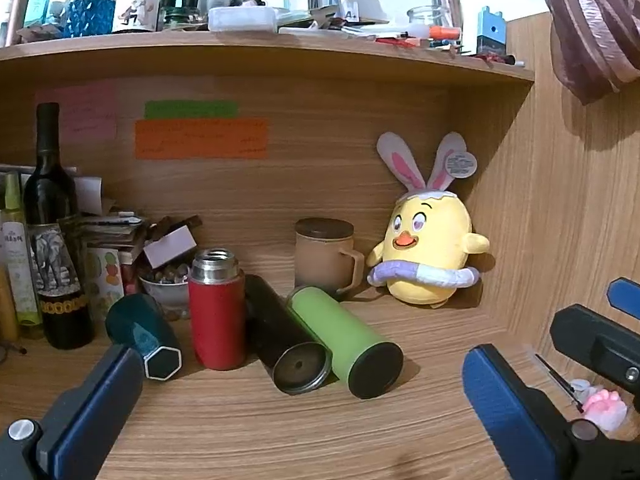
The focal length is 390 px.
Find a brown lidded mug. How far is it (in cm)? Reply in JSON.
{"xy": [324, 252], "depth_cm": 56.2}
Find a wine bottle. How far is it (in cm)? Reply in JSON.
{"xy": [53, 234], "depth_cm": 36.8}
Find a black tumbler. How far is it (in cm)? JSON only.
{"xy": [283, 341], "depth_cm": 37.2}
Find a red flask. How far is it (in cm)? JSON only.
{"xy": [216, 313], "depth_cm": 38.6}
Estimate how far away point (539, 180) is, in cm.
43.8
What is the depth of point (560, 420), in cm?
6.7
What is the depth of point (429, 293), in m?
0.542
